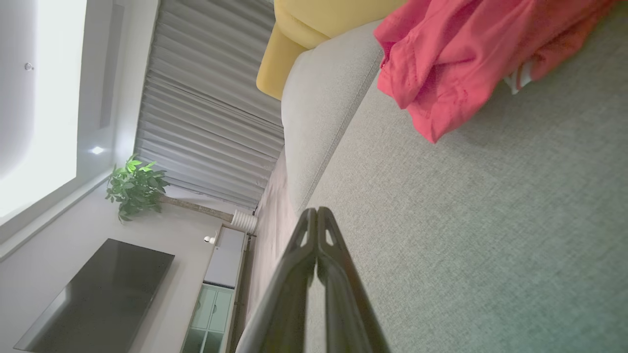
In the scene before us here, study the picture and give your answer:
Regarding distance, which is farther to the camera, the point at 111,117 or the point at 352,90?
the point at 111,117

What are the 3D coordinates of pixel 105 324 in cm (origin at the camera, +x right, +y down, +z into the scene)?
(-173.1, 107.3, 192.7)

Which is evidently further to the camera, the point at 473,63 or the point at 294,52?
the point at 294,52

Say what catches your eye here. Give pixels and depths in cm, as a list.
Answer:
- grey curtain (210,113): 353.8 cm
- green plant (135,186): 311.3 cm
- dark screen (98,289): 212.2 cm

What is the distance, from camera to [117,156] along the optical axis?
3.476 meters

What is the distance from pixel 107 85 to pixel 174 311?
9.215 feet

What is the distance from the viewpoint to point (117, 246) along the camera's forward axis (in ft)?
8.370

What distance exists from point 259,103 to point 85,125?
2.139m

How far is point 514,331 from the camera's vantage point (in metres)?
0.109

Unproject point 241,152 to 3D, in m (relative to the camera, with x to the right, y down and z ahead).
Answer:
(-1.167, -0.704, 3.885)

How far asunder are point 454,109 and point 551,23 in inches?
2.10

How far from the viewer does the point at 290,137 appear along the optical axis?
39.47 inches

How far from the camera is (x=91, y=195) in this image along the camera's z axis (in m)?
3.005

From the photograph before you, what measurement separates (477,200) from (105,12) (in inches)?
149.99

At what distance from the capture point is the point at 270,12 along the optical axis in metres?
3.057

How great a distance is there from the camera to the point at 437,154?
0.598 ft

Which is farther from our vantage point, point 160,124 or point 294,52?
point 160,124

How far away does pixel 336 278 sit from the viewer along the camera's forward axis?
68 mm
